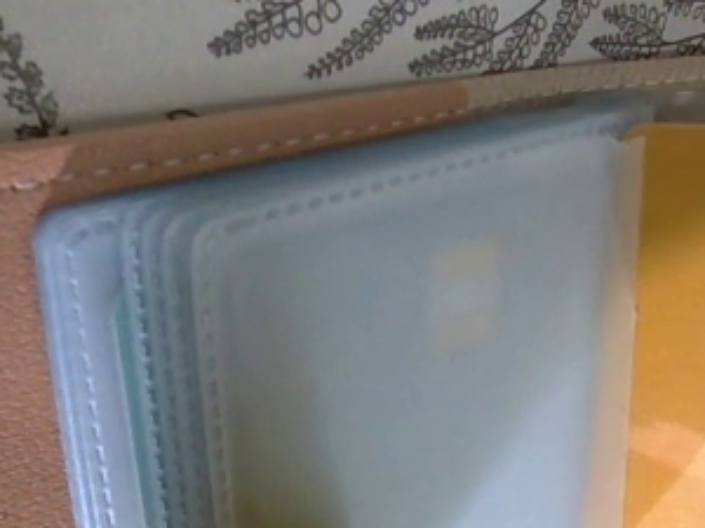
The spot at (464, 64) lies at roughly 3.9 inches from the camera.
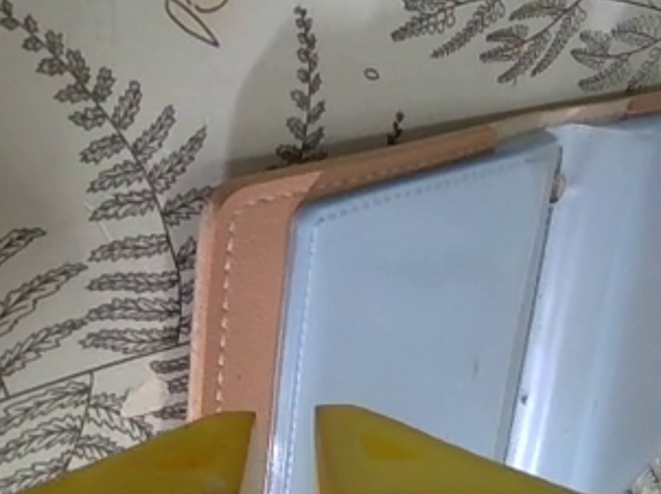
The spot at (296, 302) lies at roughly 4.8 inches from the camera.
